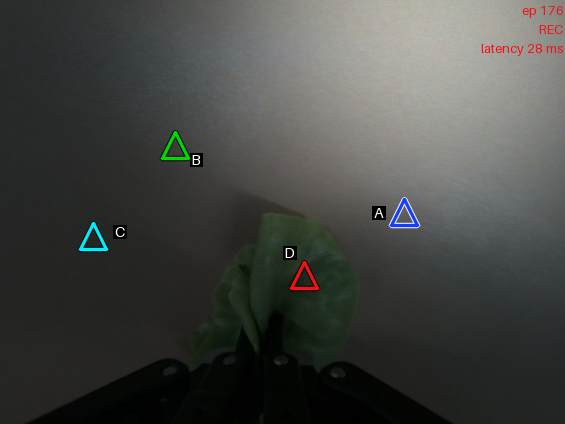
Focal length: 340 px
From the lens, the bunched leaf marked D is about 15.2cm away.
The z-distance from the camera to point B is 15.4cm.
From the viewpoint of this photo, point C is 16.2cm away.
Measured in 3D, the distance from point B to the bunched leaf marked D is 8.2cm.
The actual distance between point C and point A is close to 14.6cm.
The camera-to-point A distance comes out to 15.7cm.
